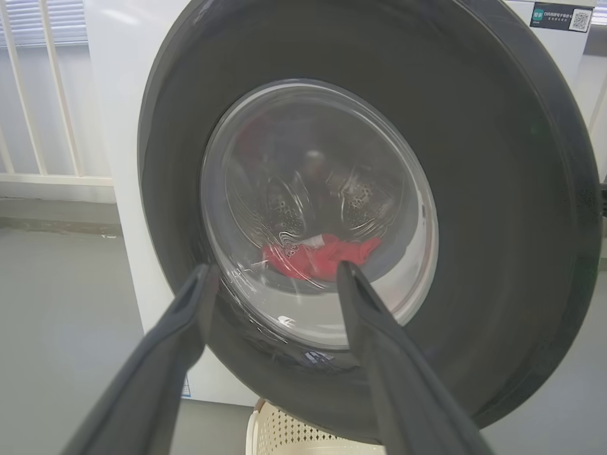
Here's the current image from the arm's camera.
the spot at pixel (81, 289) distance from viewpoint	40.0 inches.
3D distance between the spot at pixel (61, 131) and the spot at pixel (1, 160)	14.9 inches.
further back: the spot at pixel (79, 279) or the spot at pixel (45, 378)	The spot at pixel (79, 279).
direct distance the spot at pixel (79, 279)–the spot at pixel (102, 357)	19.0 inches.
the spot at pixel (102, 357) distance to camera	29.2 inches.
